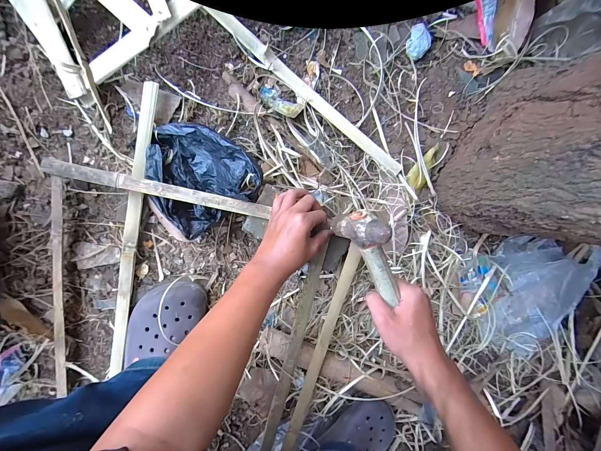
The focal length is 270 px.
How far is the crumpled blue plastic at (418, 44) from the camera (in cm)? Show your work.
Edges: (425, 24), (411, 60)
Actual size ≈ 6.8 cm
Apparent size = √((425 − 411)² + (60 − 24)²) = 39 px
Depth = focal length × actual size ÷ apparent size = 270 × 6.8 ÷ 39 = 47.1 cm
